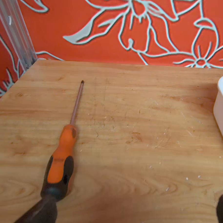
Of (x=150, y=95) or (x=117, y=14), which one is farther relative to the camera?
(x=117, y=14)

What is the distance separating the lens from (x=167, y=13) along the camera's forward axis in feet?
1.285

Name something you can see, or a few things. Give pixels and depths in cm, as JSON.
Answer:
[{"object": "orange-handled screwdriver", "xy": [61, 161], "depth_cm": 22.3}]

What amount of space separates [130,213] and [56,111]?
0.226 m

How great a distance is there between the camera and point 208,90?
35.6 centimetres

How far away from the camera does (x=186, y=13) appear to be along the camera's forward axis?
15.13 inches

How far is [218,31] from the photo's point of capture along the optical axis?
39.4 centimetres

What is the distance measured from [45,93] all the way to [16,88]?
2.84 inches

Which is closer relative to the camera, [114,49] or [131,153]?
[131,153]

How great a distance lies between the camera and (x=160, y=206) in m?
0.200

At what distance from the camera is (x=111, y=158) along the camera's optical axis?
10.09 inches

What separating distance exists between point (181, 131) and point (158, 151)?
0.060 m

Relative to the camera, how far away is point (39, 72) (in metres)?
0.454

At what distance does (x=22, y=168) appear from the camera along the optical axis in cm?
25.8

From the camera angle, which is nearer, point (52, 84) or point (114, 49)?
point (52, 84)

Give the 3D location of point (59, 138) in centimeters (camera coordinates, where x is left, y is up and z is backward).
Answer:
(8.5, -4.3, -29.3)

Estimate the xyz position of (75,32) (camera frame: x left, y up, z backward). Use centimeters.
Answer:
(9.2, 20.0, -45.9)

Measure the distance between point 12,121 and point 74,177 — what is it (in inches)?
6.81
